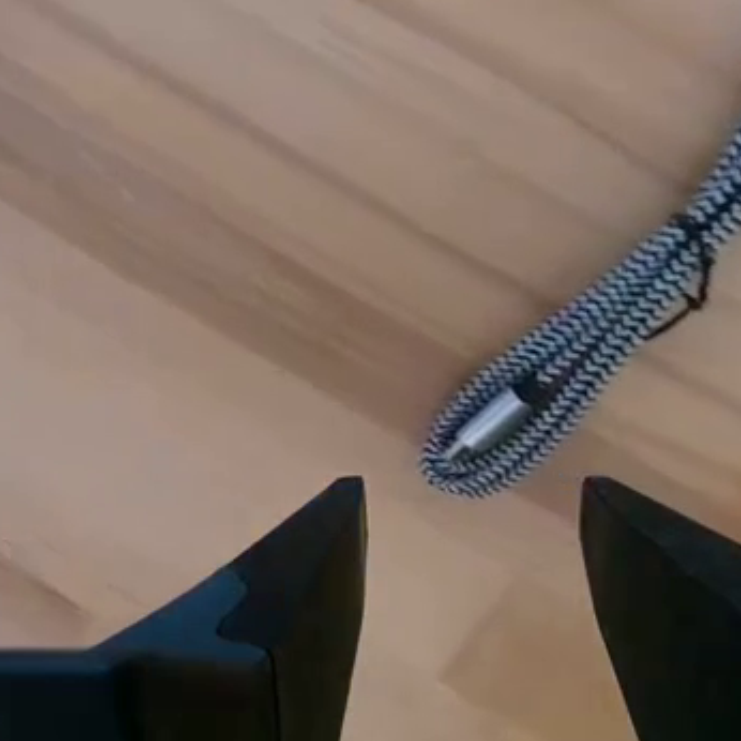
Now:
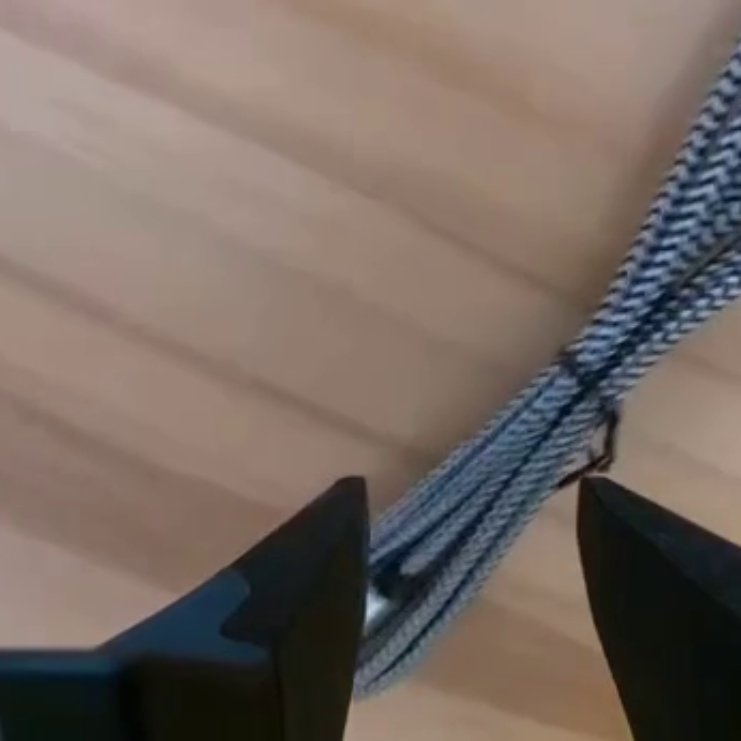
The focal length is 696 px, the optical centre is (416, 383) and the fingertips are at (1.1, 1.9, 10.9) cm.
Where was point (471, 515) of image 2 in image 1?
[574, 358]
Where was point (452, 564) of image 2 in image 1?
[559, 396]
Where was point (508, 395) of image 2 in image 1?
[622, 257]
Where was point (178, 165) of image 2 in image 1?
[398, 67]
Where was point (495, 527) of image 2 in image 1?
[590, 373]
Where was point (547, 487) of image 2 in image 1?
[640, 336]
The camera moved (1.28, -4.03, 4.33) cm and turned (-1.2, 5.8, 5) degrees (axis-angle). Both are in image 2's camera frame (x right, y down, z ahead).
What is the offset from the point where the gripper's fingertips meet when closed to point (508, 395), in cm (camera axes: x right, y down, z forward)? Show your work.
In image 1: (622, 257)
Lens distortion: small
Corrected for the turn = (622, 257) rotated by (1.2, -5.8, -5) degrees = (536, 231)
Shift in y = 231 - 395 = -164 px
Pixels from centre = 231 - 383 = -152 px
Depth = (focal length × move down - pixels from centre × move ahead) / shift = (696 × (-4.03) - (-152) × 4.33) / (-164) = (-2804.88 - (-658.16)) / (-164) = -2146.72 / (-164) = 13.1 cm
Right of the camera = (x - centre x) × depth / focal length = (508 - 416) × 13.1 / 696 = 1.7 cm
Down from the camera = (y - centre y) × depth / focal length = (395 - 383) × 13.1 / 696 = 0.2 cm
Offset = (right, down, depth) - fingertips = (1.7, 0.2, 13.1) - (1.1, 1.9, 10.9) = (0.6, -1.7, 2.2) cm
Would the fingertips close on that exact spot? no
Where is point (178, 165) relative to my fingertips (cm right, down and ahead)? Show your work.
In image 1: (398, 67)
Lens distortion: small
Corrected for the turn = (398, 67) rotated by (1.2, -5.8, -5) degrees = (298, 52)
Shift in x = 298 - 178 = 120 px
Pixels from centre = 298 - 416 = -118 px
Depth = (focal length × move right - pixels from centre × move ahead) / shift = (696 × 1.28 - (-118) × 4.33) / 120 = (890.88 - (-510.94)) / 120 = 1401.82 / 120 = 11.7 cm
Right of the camera = (x - centre x) × depth / focal length = (178 - 416) × 11.7 / 696 = -4.0 cm
Down from the camera = (y - centre y) × depth / focal length = (165 - 383) × 11.7 / 696 = -3.7 cm
Offset = (right, down, depth) - fingertips = (-4.0, -3.7, 11.7) - (1.1, 1.9, 10.9) = (-5.1, -5.6, 0.8) cm
Would the fingertips close on that exact spot? no
